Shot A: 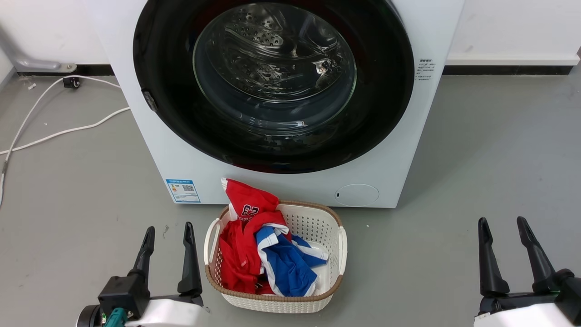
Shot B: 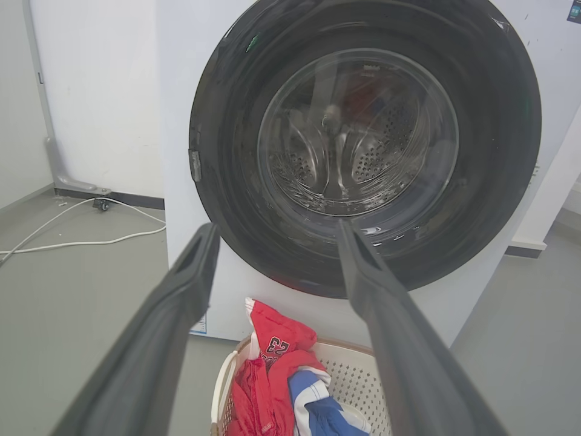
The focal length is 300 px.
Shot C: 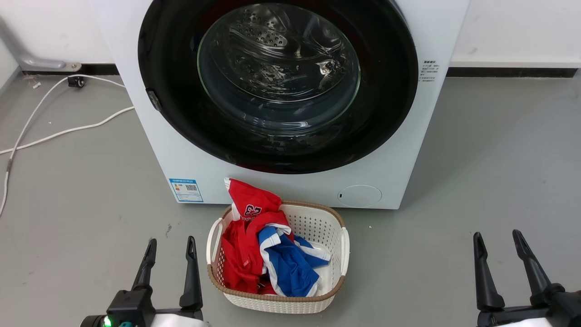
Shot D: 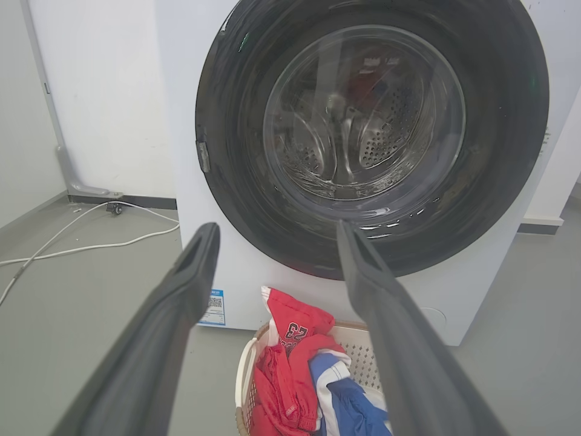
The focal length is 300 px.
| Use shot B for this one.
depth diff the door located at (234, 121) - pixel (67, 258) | -48 centimeters |
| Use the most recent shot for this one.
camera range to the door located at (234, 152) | 45 centimeters |
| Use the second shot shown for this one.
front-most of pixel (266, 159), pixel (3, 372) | pixel (266, 159) |
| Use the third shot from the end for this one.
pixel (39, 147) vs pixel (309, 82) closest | pixel (309, 82) |
